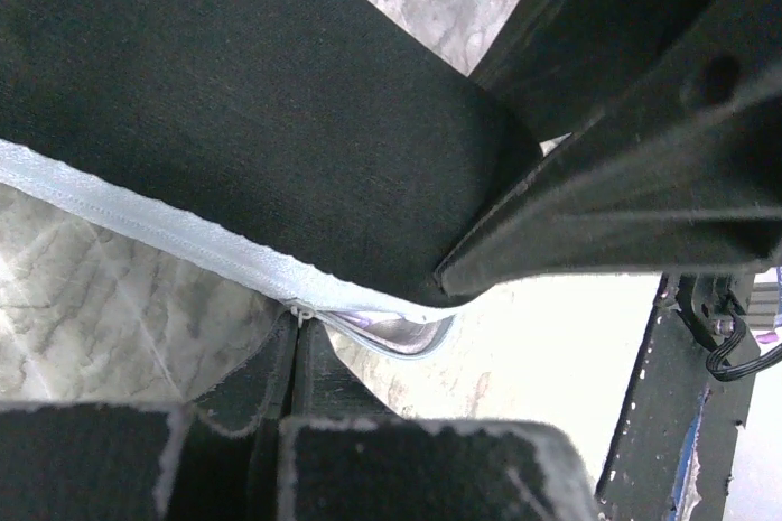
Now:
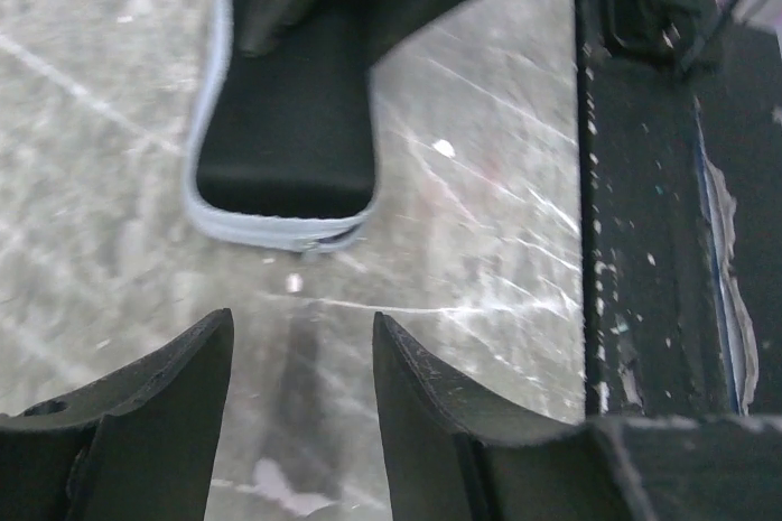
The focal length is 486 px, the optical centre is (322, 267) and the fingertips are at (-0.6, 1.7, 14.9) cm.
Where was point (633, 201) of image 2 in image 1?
[640, 459]
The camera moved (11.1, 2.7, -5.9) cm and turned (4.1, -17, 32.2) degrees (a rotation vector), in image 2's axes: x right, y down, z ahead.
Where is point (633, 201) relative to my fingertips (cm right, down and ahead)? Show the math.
In image 1: (640, 459)
Lens distortion: small
Corrected for the turn = (640, 459) rotated by (-4.1, 17, -32.2) degrees = (1007, 247)
Shift in x = 1007 − 633 = 374 px
Pixels from centre = 1007 − 322 = 685 px
Depth = (focal length × move right − pixels from centre × move ahead) / shift = (486 × 11.1 − 685 × (-5.9)) / 374 = (5394.6 − (-4041.5)) / 374 = 9436.1 / 374 = 25.2 cm
Right of the camera ≈ 16.3 cm
Down from the camera ≈ -3.5 cm
From the fingertips = (right, down, depth) − fingertips = (16.3, -3.5, 25.2) − (-0.6, 1.7, 14.9) = (16.9, -5.2, 10.3) cm
Is that point where the fingertips would close? no
